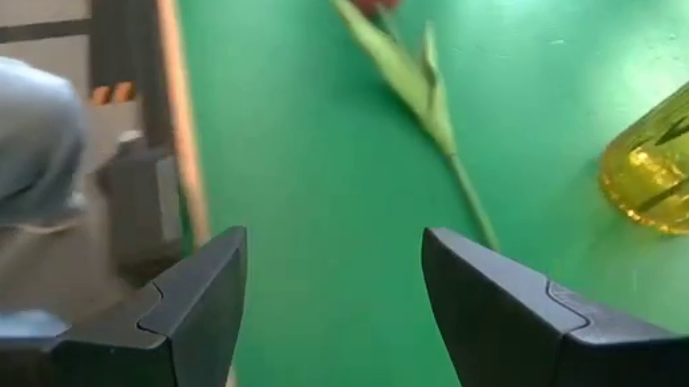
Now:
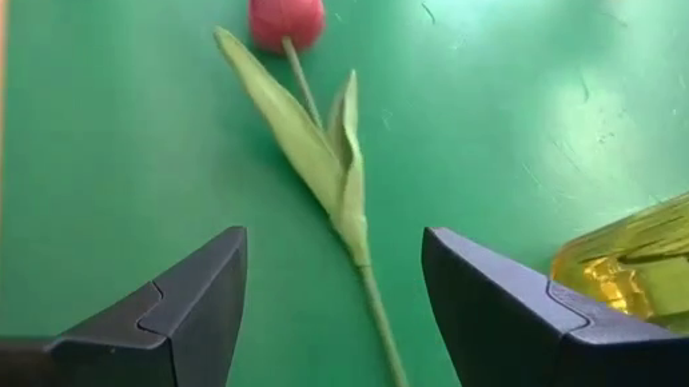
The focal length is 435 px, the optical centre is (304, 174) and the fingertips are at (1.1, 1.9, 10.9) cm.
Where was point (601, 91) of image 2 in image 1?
[647, 25]
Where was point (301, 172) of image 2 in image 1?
[398, 93]
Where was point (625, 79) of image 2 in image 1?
[673, 12]
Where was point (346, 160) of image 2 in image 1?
[431, 82]
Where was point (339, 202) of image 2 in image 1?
[429, 112]
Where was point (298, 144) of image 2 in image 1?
[394, 73]
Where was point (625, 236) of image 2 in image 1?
[654, 123]
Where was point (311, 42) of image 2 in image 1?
[396, 1]
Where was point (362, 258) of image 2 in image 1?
[449, 149]
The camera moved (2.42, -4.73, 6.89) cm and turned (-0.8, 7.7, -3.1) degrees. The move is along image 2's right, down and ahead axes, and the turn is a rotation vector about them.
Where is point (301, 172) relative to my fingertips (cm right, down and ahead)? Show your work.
Same point in image 1: (398, 93)
Lens distortion: small
With the camera's turn undone = (398, 93) rotated by (0.8, -7.7, 3.1) degrees = (343, 92)
Parallax in y = 92 - 172 = -80 px
Pixels from centre = 92 - 174 = -82 px
Depth = (focal length * move down - pixels from centre * move ahead) / parallax = (435 * (-4.73) - (-82) * 6.89) / (-80) = (-2057.55 - (-564.98)) / (-80) = -1492.57 / (-80) = 18.7 cm
Right of the camera = (x - centre x) * depth / focal length = (301 - 304) * 18.7 / 435 = -0.1 cm
Down from the camera = (y - centre y) * depth / focal length = (172 - 174) * 18.7 / 435 = -0.1 cm
Offset = (right, down, depth) - fingertips = (-0.1, -0.1, 18.7) - (1.1, 1.9, 10.9) = (-1.2, -2.0, 7.8) cm
Would the fingertips close on that exact spot? no
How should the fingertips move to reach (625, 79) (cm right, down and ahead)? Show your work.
Same point in image 1: (673, 12)
Lens distortion: small
With the camera's turn undone = (673, 12) rotated by (0.8, -7.7, 3.1) degrees = (591, 38)
Parallax in y = 38 - 79 = -41 px
Pixels from centre = 38 - 174 = -136 px
Depth = (focal length * move down - pixels from centre * move ahead) / parallax = (435 * (-4.73) - (-136) * 6.89) / (-41) = (-2057.55 - (-937.04)) / (-41) = -1120.51 / (-41) = 27.3 cm
Right of the camera ≈ 20.4 cm
Down from the camera ≈ -6.1 cm
Offset = (right, down, depth) - fingertips = (20.4, -6.1, 27.3) - (1.1, 1.9, 10.9) = (19.3, -8.0, 16.4) cm
Would the fingertips close on that exact spot? no
